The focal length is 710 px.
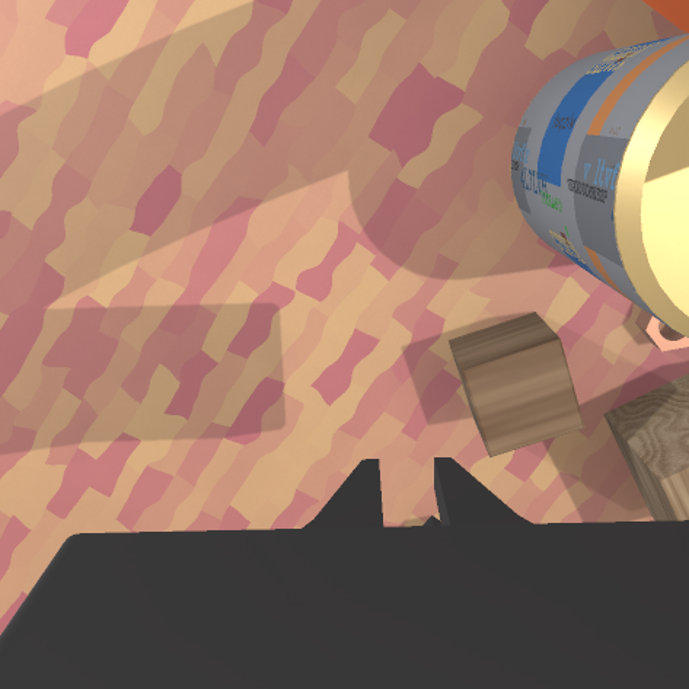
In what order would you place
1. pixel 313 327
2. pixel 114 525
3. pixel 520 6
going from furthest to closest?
pixel 114 525 → pixel 313 327 → pixel 520 6

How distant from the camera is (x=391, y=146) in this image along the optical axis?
0.252 metres

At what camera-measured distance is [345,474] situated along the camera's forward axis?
294 mm

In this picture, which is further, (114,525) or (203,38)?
(114,525)

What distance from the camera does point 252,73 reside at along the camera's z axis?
9.62 inches

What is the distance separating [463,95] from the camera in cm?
24.7

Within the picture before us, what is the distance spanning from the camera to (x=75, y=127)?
0.820ft

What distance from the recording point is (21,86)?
0.806 ft

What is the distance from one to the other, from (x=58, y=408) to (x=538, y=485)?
197mm

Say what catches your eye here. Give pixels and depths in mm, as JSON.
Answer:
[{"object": "block", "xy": [517, 383], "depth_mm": 244}, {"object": "can", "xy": [657, 178], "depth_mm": 148}]

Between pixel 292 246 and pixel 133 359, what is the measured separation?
0.077m

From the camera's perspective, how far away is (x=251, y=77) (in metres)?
0.245

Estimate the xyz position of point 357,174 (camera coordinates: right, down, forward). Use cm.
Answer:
(0.5, -6.2, 25.5)

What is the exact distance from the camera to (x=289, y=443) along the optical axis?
11.40 inches

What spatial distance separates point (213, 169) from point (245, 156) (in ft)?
0.041

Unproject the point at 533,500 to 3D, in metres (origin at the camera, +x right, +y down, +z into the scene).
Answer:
(0.079, 0.065, 0.298)

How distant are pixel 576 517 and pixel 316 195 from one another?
172 millimetres
